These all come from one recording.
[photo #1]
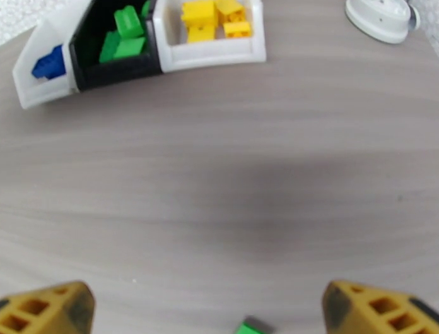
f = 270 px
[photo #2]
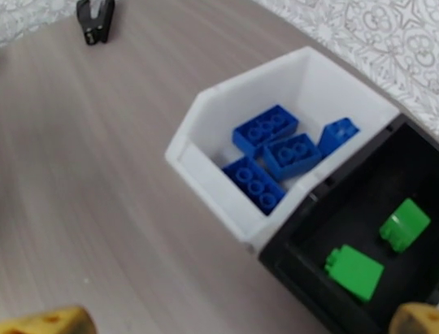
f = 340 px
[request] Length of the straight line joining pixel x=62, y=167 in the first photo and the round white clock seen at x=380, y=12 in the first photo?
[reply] 48.7cm
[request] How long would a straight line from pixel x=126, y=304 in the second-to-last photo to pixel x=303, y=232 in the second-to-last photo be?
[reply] 18.9cm
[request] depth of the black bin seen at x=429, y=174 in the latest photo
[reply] 27.0cm
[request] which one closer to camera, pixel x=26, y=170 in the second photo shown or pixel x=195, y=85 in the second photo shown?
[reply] pixel x=26, y=170 in the second photo shown
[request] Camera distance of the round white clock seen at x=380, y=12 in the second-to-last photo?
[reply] 26.4cm
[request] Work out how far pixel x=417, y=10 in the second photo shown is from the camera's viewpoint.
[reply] 34.7cm
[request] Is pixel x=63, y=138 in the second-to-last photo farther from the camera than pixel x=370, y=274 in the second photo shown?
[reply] yes
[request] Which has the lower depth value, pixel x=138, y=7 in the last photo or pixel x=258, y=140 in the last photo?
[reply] pixel x=258, y=140 in the last photo
